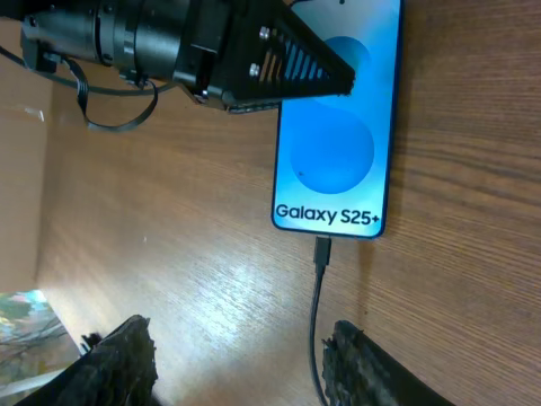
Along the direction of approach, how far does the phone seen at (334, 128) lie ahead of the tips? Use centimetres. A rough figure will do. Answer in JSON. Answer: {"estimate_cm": 17}
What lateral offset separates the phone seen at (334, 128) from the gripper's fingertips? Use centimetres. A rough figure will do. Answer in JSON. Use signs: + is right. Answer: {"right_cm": 6}
